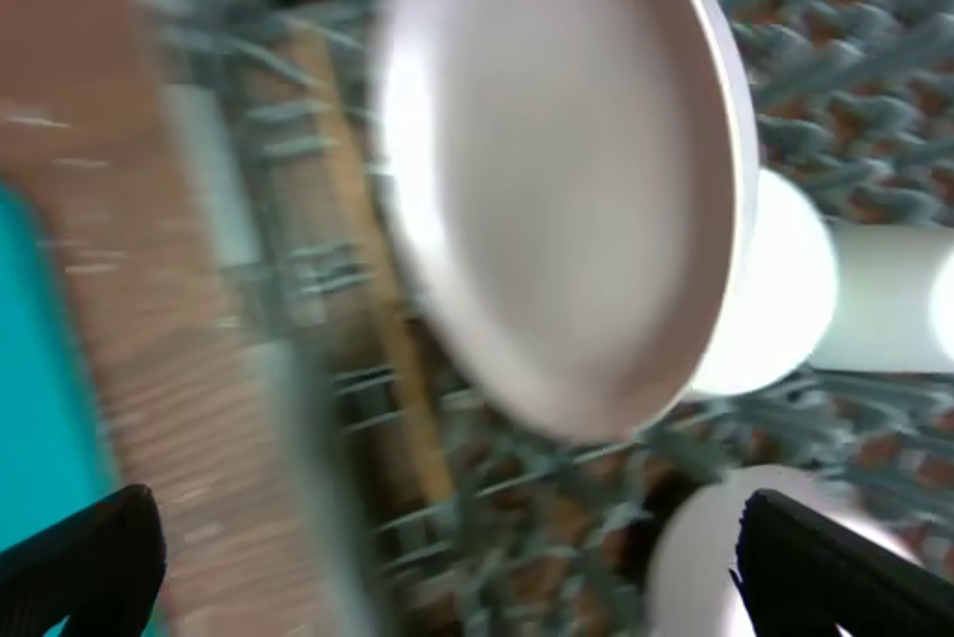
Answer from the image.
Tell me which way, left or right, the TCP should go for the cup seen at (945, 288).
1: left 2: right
2
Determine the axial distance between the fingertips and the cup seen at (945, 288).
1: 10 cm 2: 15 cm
2
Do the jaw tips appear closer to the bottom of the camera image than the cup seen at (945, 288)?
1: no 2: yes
2
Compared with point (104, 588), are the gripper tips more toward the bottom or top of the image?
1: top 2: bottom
1
